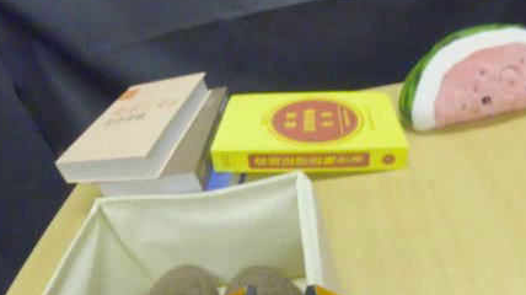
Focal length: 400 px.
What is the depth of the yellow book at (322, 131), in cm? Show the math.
Real size ≈ 25.8 cm
Edge pixels: (215, 134), (402, 130)
Size in pixels = sqrt((402 - 215)^2 + (134 - 130)^2) = 187 px
Depth = focal length * real size / size in pixels = 400 * 25.8 / 187 = 55.2 cm
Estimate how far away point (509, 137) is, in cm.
51.7
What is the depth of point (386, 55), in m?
0.845
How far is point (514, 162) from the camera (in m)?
0.462
